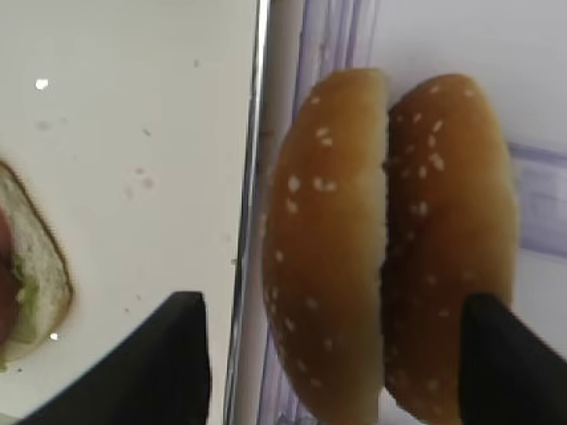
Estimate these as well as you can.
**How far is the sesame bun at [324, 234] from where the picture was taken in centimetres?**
Around 12.3 cm.

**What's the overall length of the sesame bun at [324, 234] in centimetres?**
Around 7.5 cm.

